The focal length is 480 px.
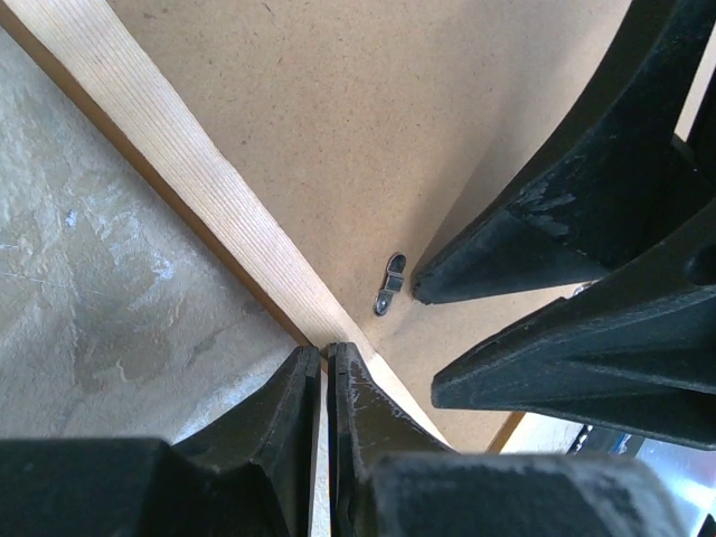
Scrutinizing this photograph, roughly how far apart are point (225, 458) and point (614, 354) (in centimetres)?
10.1

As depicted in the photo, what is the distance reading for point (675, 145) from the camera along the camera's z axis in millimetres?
136

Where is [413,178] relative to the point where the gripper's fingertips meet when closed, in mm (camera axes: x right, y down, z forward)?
(28, -57, 16)

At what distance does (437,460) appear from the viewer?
32 mm

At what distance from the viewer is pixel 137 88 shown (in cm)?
10.1

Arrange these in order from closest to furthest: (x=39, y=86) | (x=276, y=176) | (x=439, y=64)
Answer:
(x=39, y=86)
(x=276, y=176)
(x=439, y=64)

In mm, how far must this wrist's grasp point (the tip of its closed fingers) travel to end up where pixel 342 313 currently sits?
13

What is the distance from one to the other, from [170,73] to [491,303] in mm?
157

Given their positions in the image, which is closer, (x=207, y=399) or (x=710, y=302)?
(x=710, y=302)

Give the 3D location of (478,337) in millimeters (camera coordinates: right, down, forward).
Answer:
(53, 30, 212)

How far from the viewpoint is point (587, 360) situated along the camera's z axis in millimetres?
123

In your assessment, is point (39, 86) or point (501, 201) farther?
point (501, 201)

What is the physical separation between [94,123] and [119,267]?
0.035 m

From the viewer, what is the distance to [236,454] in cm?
6.7

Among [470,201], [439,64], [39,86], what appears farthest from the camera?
[470,201]

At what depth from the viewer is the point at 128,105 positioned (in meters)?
0.101

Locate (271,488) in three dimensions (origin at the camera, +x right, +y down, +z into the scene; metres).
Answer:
(-0.011, 0.028, 0.060)

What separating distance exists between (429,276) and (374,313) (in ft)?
0.075

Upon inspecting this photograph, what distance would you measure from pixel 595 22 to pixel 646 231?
4.24 inches

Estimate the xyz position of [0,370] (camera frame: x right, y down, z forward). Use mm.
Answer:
(-84, 24, 110)

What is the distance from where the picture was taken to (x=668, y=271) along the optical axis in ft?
0.330

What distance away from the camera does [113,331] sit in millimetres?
124

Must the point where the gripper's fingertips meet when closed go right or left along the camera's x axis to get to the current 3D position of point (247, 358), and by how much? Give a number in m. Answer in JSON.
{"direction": "left", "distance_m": 0.025}

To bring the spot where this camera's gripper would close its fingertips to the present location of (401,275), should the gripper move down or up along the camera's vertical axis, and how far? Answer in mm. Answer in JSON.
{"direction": "up", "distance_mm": 24}

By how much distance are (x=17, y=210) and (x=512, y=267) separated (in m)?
0.143

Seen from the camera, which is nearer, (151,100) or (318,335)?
(151,100)

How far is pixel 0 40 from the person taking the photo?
0.097m
